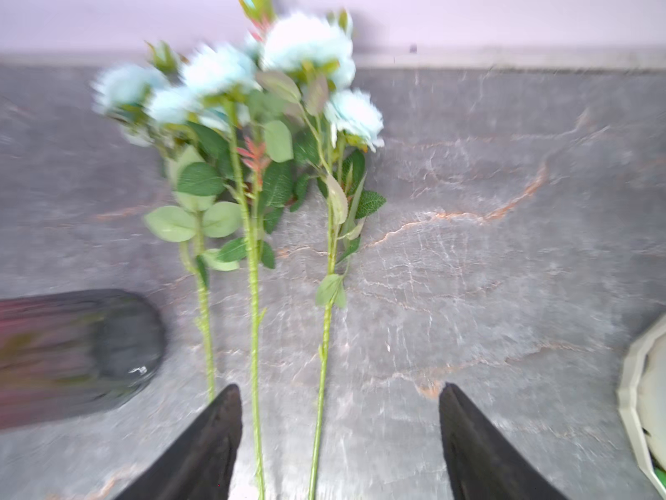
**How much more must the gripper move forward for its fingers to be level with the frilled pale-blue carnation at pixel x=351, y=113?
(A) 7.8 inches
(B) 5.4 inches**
(A)

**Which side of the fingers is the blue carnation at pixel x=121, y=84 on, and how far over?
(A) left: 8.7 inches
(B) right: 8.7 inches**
(A)

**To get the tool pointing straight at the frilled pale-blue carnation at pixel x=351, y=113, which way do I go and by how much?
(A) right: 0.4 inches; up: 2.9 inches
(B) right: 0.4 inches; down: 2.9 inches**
(A)

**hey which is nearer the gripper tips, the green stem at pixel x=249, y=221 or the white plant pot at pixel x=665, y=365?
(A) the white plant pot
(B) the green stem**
(B)

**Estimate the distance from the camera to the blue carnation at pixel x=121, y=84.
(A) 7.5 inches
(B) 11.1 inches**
(B)

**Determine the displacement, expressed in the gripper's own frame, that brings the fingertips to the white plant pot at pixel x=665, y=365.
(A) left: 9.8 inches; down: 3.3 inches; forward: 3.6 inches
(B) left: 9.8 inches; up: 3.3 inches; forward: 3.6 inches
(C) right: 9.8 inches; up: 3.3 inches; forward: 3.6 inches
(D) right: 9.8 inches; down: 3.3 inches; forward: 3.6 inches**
(D)

